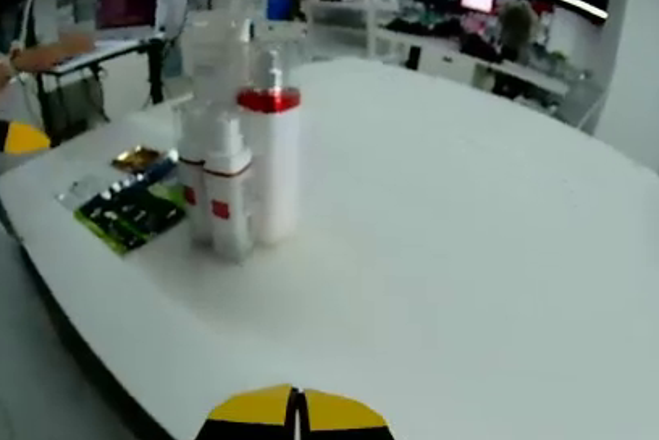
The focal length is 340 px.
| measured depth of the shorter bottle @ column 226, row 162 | 22.3 centimeters |
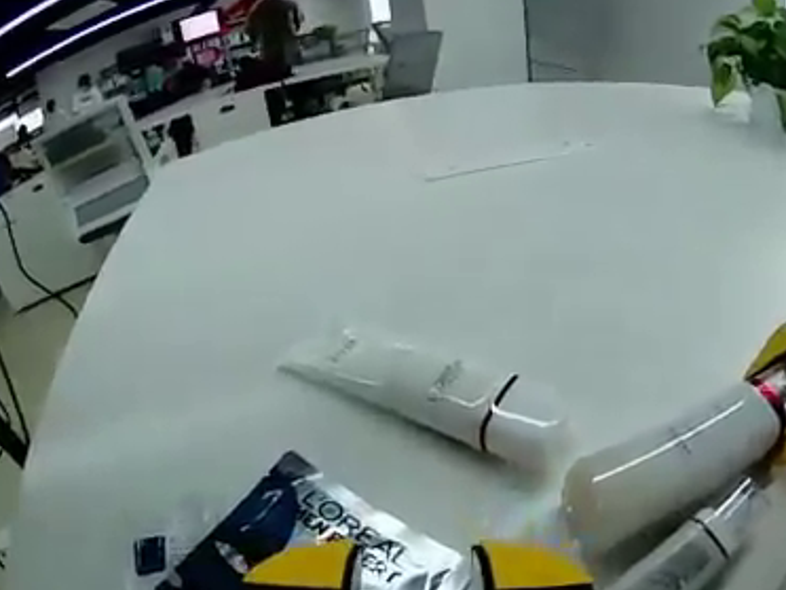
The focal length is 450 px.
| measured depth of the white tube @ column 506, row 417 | 21.0 centimeters |
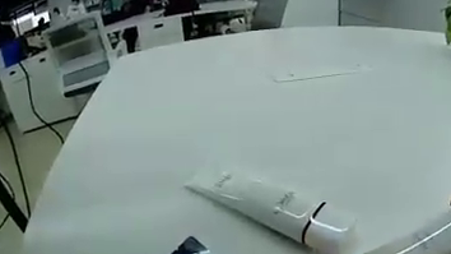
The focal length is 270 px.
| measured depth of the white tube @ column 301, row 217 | 22.8 centimeters |
